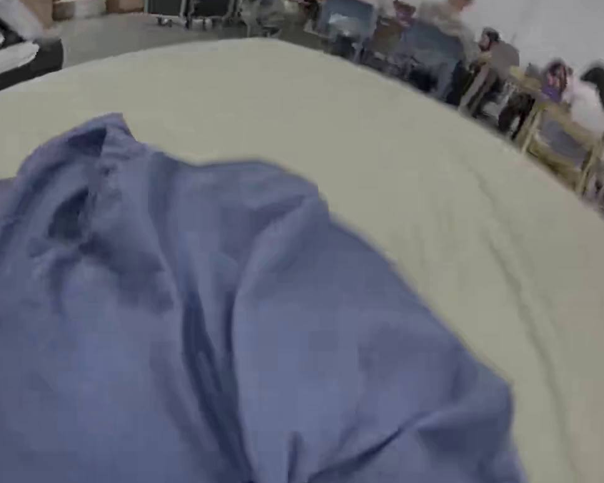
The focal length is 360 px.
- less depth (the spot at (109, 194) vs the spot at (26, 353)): the spot at (26, 353)
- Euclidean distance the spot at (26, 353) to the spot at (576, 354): 46 centimetres
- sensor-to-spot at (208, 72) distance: 60 centimetres
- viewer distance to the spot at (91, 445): 11 centimetres
